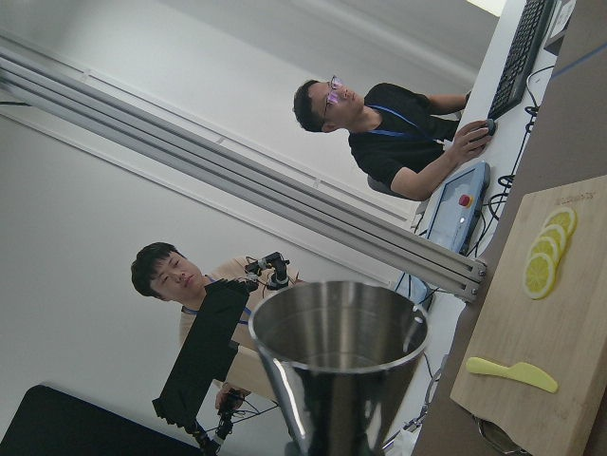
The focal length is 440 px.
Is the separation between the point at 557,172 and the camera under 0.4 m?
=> Nope
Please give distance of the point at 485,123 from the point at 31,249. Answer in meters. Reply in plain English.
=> 2.40 m
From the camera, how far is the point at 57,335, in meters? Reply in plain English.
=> 2.42 m or so.
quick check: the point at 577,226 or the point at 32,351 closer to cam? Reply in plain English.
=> I'd say the point at 577,226.
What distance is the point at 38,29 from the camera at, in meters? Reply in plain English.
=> It's about 2.59 m away.
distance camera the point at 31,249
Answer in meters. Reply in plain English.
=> About 2.46 m.
